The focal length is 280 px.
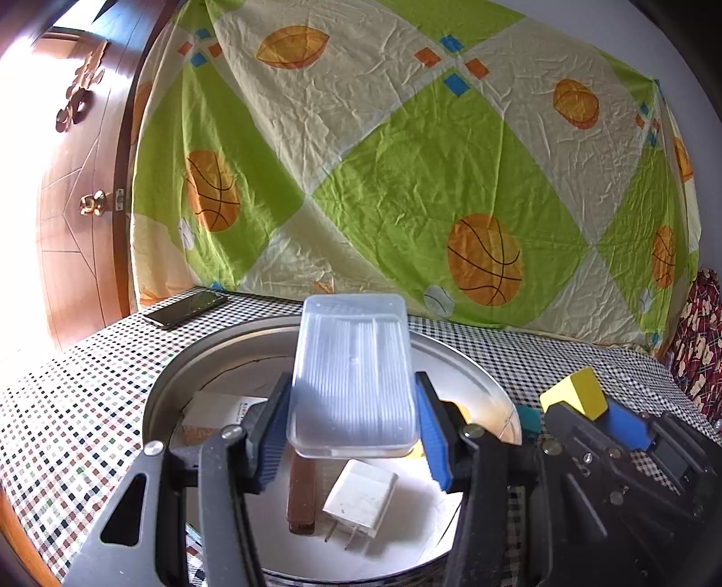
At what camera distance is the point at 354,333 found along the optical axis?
0.125m

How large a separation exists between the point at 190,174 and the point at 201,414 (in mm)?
460

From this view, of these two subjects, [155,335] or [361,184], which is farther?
[361,184]

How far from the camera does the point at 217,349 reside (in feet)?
0.788

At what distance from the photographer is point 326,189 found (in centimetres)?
43.0

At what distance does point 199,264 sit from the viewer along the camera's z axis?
1.630ft

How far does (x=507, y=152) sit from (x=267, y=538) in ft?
1.848

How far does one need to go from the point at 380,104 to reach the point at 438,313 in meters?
0.386

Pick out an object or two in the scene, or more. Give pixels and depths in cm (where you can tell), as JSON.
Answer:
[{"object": "clear plastic box", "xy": [353, 375]}, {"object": "brown wooden bar", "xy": [301, 492], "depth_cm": 13.7}, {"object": "phone", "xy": [185, 308], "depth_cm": 41.6}, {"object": "patterned sheet", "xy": [406, 158], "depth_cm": 38.7}, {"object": "white carton", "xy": [217, 407], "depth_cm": 18.8}, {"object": "white charger plug", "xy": [361, 501], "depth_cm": 13.7}]

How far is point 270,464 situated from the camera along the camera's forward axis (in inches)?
2.98

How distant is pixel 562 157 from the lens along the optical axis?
1.109 ft

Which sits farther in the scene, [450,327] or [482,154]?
[450,327]

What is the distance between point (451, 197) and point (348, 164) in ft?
0.573

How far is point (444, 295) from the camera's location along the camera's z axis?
0.477 meters

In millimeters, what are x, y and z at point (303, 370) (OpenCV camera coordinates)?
(-21, 26, 113)

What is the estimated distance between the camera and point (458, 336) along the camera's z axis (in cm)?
43.9

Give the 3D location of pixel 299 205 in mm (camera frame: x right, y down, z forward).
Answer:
(-94, -182, 455)

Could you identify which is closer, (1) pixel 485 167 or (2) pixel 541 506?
(2) pixel 541 506
